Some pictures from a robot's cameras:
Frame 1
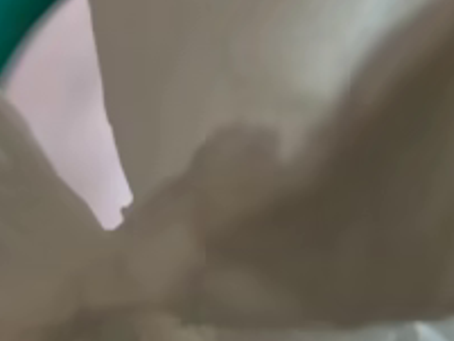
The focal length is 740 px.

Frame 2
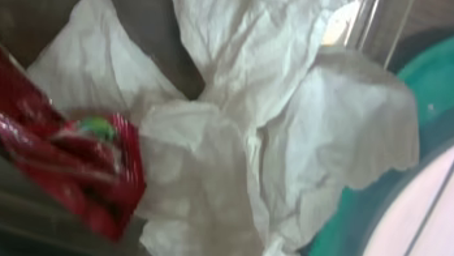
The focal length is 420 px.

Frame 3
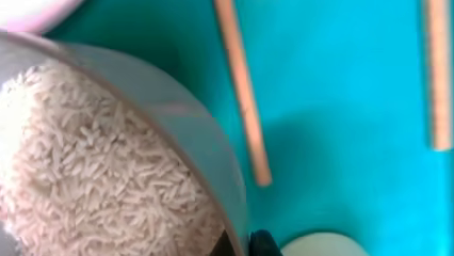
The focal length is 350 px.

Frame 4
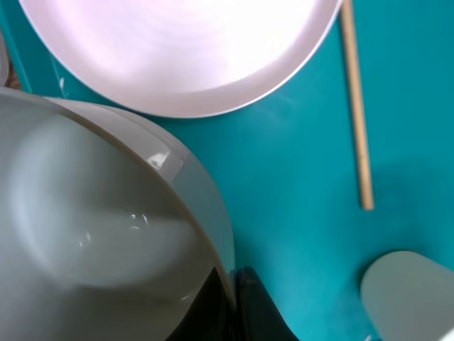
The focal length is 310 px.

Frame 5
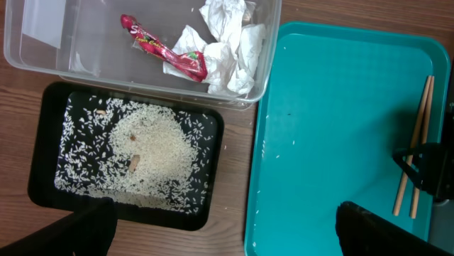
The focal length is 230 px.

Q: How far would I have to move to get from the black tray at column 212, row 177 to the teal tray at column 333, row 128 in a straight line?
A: 8.6 inches.
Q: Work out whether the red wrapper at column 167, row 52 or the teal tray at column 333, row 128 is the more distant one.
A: The teal tray.
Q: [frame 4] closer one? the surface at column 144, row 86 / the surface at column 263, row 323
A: The surface at column 263, row 323.
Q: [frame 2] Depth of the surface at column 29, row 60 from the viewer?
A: 7.1 inches.
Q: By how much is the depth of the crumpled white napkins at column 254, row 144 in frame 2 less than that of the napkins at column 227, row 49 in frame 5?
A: 6.7 inches.
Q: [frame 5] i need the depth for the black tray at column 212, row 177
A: 14.8 inches.
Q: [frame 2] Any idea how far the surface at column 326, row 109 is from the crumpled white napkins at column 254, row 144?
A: 1.1 inches.
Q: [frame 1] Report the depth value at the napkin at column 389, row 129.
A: 5.4 inches.
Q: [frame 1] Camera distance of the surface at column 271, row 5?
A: 5.5 inches.
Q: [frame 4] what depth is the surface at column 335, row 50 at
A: 7.8 inches.
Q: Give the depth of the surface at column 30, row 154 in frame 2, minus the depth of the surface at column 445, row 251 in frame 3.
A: -1.6 inches.
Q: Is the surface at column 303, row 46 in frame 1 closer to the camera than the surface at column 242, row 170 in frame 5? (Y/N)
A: Y.
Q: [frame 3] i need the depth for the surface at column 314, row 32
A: 5.7 inches.
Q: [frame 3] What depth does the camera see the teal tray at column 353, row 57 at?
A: 5.9 inches.
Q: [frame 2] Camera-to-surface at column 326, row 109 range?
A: 6.2 inches.
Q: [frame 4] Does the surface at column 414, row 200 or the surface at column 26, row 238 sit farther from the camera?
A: The surface at column 414, row 200.
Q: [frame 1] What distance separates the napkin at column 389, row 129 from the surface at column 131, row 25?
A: 2.1 inches.
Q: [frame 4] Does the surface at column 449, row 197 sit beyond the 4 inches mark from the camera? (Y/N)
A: Y.
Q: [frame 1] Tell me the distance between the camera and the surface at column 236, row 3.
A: 5.5 inches.
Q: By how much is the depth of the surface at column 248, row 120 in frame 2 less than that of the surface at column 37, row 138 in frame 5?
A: 7.9 inches.
